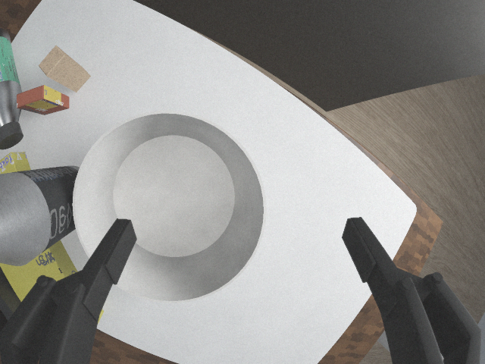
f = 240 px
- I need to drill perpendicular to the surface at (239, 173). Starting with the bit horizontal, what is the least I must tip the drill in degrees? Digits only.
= 9
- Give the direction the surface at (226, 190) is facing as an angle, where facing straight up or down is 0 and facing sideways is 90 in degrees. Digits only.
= 0
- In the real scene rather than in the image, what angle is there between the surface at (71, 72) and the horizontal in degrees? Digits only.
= 90
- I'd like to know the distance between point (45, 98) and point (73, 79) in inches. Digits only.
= 1.4
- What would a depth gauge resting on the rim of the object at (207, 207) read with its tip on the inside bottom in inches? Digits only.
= 2.6
